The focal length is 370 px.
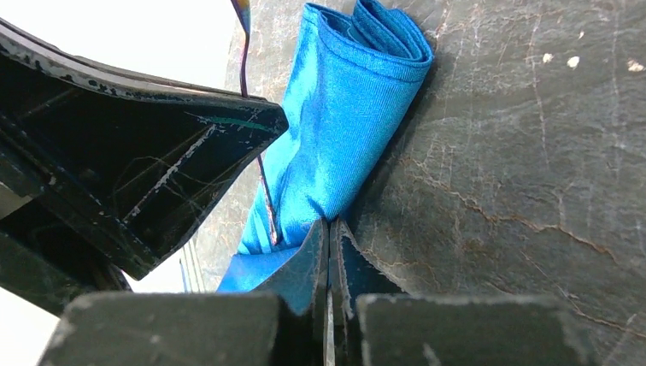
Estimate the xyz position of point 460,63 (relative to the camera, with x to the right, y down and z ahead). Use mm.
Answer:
(46, -40, 121)

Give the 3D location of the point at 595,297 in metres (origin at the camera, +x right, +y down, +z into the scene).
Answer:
(0.061, 0.026, 0.080)

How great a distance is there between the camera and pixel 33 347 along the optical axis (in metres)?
0.554

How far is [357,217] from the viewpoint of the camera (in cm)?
16.6

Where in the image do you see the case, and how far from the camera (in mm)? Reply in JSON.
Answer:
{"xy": [350, 108], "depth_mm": 123}

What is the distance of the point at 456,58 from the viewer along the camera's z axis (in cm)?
12.3

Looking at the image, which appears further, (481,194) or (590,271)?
(481,194)

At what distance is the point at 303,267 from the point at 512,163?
0.064m

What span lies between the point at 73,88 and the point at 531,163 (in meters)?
0.123

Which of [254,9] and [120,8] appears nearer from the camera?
[254,9]

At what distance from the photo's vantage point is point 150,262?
12.5cm

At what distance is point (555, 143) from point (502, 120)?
1.8 cm

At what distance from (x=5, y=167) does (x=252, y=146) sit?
84 mm

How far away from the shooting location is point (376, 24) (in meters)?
0.134

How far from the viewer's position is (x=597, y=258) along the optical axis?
0.263 feet

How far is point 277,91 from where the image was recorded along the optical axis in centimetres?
27.2

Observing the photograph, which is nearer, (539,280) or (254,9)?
(539,280)

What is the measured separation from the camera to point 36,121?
9.6 centimetres
